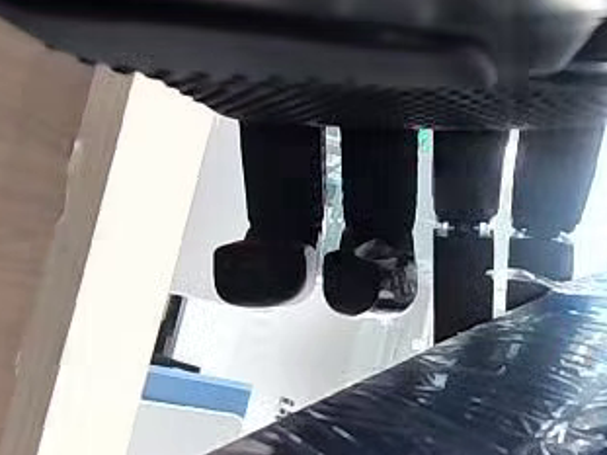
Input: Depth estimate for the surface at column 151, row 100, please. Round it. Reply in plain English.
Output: From where the picture was taken, the surface at column 151, row 100 is about 29 centimeters away.
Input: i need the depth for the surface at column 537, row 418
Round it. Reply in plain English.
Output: Relative to the camera, the surface at column 537, row 418 sits at a depth of 7 centimeters.
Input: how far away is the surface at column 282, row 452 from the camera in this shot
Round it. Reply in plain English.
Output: The surface at column 282, row 452 sits 7 centimeters from the camera.
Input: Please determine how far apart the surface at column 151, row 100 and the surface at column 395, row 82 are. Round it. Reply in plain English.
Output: The distance of the surface at column 151, row 100 from the surface at column 395, row 82 is about 24 centimeters.
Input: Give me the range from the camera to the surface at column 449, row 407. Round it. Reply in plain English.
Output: The z-distance from the camera to the surface at column 449, row 407 is 8 centimeters.
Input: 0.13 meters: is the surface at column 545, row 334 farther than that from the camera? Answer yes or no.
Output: No
